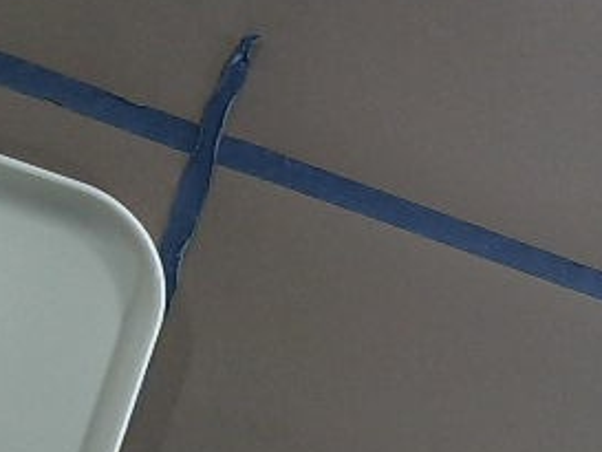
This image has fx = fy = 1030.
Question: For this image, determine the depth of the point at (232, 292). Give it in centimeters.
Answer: I'd say 34 cm.

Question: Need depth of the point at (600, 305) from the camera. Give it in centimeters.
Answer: Maybe 36 cm.

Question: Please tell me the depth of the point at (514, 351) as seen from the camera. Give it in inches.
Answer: 14 in.

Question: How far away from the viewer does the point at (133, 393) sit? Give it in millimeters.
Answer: Somewhere near 322 mm.

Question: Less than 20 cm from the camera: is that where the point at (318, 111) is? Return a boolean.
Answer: False

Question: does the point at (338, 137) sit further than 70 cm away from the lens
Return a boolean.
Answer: False

